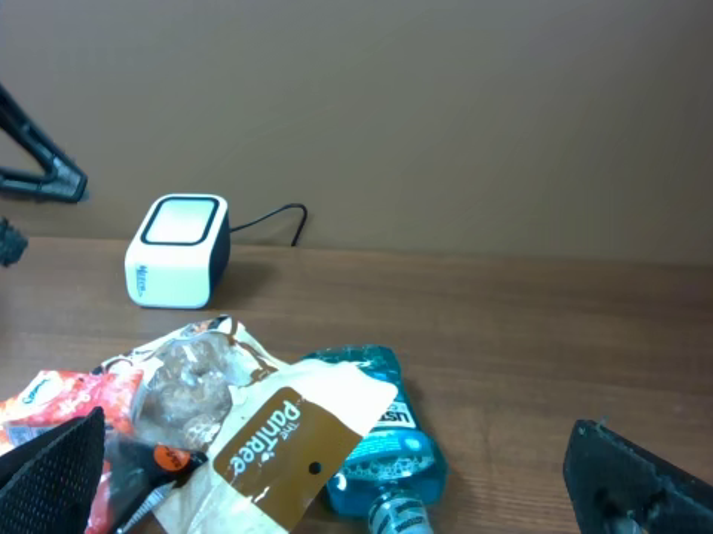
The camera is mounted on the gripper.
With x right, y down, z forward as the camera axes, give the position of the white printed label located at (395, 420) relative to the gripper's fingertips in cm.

3.9, 6.3, 20.8

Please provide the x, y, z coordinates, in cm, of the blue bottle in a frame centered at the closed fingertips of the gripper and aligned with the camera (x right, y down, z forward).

2.8, 8.9, 17.3

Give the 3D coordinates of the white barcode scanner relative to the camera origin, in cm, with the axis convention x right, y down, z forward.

-15.6, -1.4, 48.4

